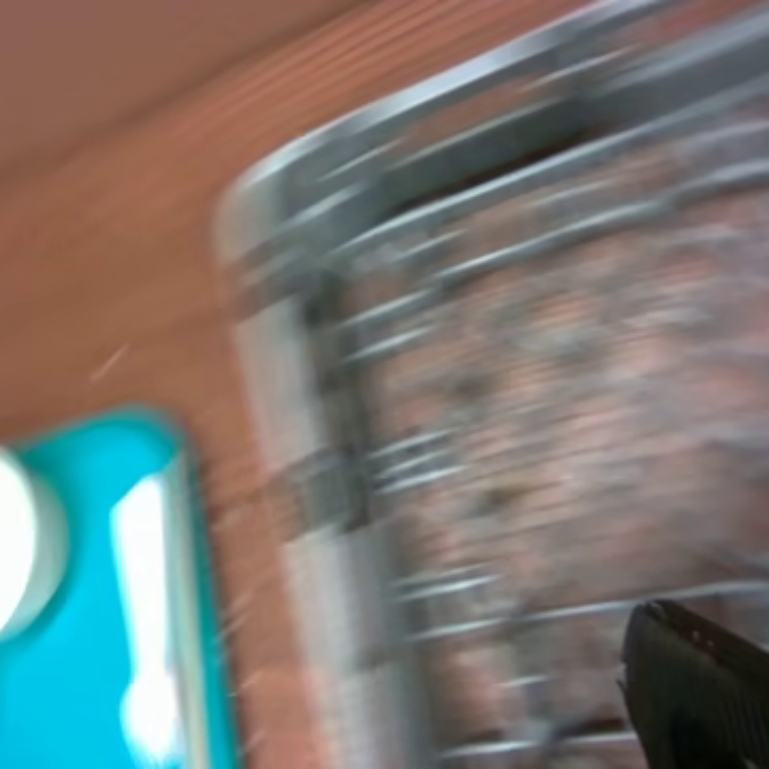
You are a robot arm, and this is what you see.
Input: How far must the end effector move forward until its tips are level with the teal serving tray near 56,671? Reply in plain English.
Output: In the gripper's forward direction, the gap from the tips to the teal serving tray near 56,671 measures 253 millimetres.
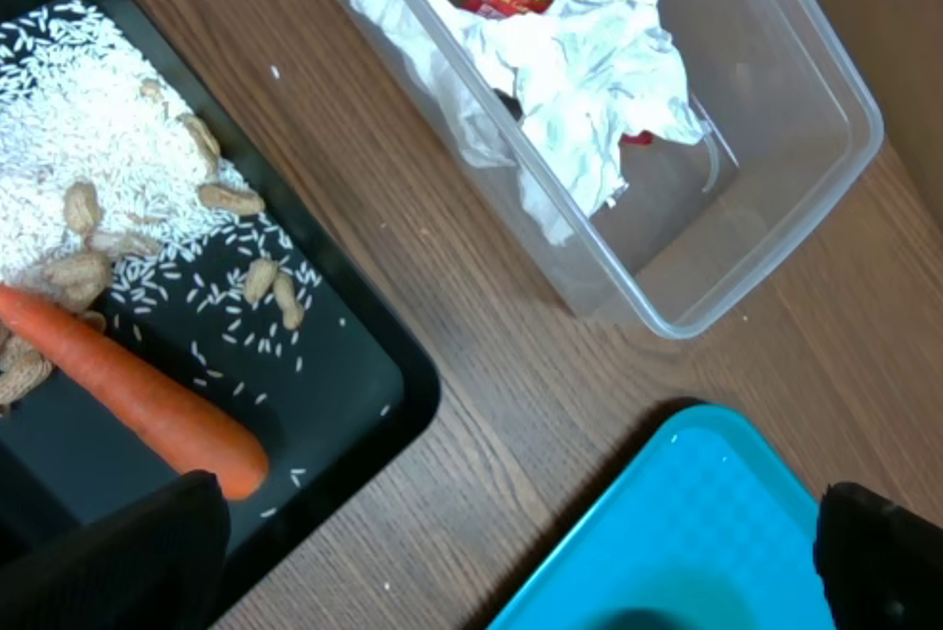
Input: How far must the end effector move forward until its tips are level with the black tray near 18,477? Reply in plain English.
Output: In the gripper's forward direction, the gap from the tips to the black tray near 18,477 measures 129 millimetres.
